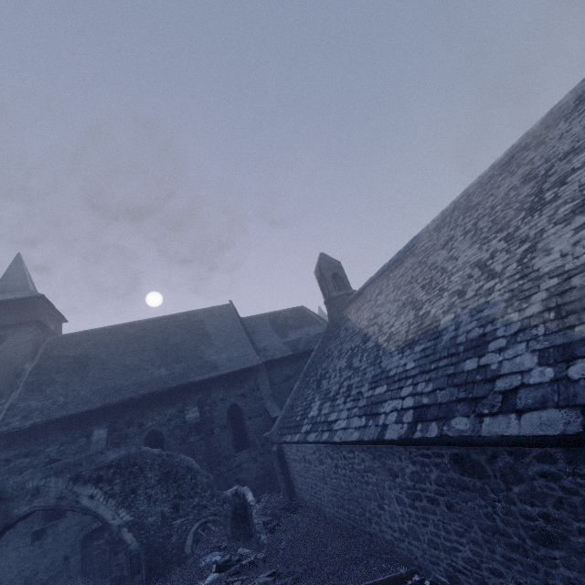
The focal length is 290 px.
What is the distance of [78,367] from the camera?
17.4 metres

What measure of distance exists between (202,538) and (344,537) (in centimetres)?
769

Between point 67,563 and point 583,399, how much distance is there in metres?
18.9

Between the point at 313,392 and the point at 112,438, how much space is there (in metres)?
10.5

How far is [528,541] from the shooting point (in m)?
3.93

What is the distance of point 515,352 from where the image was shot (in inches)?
174

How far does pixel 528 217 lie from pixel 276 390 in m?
15.8

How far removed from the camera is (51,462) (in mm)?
14016

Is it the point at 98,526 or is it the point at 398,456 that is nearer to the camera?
the point at 398,456

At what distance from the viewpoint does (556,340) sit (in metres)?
3.92

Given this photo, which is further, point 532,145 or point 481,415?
point 532,145

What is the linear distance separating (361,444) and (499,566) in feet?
10.3

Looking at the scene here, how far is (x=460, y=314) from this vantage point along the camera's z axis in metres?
6.29

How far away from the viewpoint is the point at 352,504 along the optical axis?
8.51 m

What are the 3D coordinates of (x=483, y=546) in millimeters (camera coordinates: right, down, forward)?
(3010, 3987, 4598)

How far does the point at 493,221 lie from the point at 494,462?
580 cm

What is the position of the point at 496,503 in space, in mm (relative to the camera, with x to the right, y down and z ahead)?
(2985, 3078, 4273)

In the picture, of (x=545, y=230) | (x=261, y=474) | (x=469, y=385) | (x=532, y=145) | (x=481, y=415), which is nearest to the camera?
(x=481, y=415)

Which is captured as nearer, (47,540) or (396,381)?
(396,381)

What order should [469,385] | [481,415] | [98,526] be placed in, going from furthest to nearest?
[98,526] → [469,385] → [481,415]

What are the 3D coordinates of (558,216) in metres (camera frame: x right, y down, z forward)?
(4.81, -1.38, 5.29)

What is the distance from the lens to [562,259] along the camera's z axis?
460cm

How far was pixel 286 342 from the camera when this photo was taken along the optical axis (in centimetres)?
2083
